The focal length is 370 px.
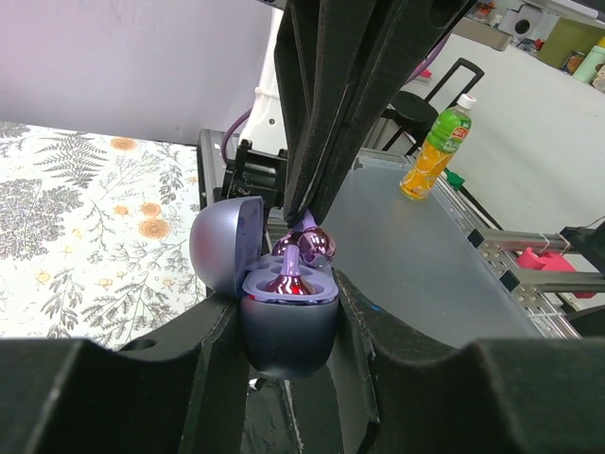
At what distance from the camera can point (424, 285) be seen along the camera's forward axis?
1.927ft

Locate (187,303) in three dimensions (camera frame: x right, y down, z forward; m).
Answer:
(-0.126, 0.085, 0.433)

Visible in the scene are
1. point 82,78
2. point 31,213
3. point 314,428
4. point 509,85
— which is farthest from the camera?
point 509,85

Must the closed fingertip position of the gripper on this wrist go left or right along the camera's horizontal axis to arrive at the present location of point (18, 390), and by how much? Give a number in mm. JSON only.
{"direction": "left", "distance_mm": 22}

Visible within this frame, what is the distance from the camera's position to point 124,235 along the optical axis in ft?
1.578

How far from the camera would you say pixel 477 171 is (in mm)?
2408

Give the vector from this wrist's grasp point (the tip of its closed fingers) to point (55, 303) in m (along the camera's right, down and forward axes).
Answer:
(-0.250, 0.058, 0.236)

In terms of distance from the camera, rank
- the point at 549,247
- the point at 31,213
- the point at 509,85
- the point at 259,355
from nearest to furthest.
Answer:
the point at 259,355 → the point at 31,213 → the point at 549,247 → the point at 509,85

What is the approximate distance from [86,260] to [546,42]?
2.635 metres

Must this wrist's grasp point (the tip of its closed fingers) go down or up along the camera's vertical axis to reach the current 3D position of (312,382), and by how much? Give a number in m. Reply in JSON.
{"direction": "down", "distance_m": 0.148}

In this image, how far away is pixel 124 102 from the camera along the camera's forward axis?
0.651 m

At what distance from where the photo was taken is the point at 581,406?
30mm

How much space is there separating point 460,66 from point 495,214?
935 mm

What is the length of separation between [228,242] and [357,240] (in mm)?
539

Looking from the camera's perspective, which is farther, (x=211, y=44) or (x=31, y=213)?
(x=211, y=44)

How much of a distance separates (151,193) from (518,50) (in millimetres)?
2440

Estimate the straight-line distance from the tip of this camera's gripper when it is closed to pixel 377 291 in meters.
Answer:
0.418

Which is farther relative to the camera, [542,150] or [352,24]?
[542,150]

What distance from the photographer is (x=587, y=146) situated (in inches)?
73.33

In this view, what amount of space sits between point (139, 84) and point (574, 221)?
2160mm

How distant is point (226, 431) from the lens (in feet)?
0.299

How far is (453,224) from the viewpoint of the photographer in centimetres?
75.8

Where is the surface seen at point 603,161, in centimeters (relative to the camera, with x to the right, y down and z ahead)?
(152.1, -34.1, 180.6)

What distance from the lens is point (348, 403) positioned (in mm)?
99

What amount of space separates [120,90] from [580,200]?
2.173 metres

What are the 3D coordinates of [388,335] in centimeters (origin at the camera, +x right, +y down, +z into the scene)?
(2.0, 2.3, 8.1)
